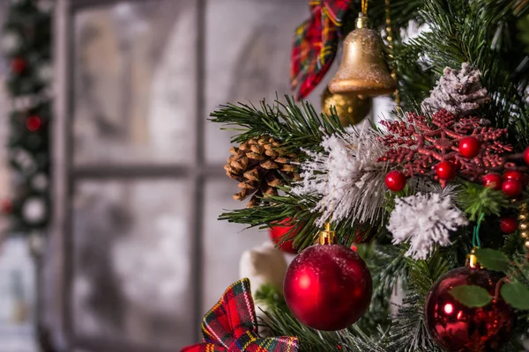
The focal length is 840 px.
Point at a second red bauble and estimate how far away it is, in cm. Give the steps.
Location: (328, 287)
Endpoints: (285, 280), (371, 294)
Size in pixels = sqrt((371 - 285)^2 + (294 - 280)^2) = 87 px
Physical size: about 5.8 cm
Distance = focal length * physical size / size in pixels = 840 * 5.8 / 87 = 56.0 cm
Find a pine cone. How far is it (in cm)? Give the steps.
Location: (259, 168)
Endpoints: (234, 179), (294, 155)
Size in pixels = sqrt((294 - 234)^2 + (179 - 155)^2) = 65 px
Physical size: about 4.8 cm
Distance = focal length * physical size / size in pixels = 840 * 4.8 / 65 = 62.0 cm
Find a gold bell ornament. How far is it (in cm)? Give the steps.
Location: (363, 64)
Endpoints: (362, 95), (363, 13)
Size in pixels = sqrt((363 - 362)^2 + (95 - 13)^2) = 82 px
Physical size: about 6.6 cm
Distance = focal length * physical size / size in pixels = 840 * 6.6 / 82 = 67.6 cm
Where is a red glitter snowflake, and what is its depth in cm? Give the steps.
Location: (443, 144)
Endpoints: (380, 137), (510, 150)
Size in pixels = sqrt((510 - 380)^2 + (150 - 137)^2) = 131 px
Physical size: about 8.7 cm
Distance = focal length * physical size / size in pixels = 840 * 8.7 / 131 = 55.8 cm
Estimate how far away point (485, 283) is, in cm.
52.5
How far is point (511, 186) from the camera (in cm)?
52.3
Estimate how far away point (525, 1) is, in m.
0.625
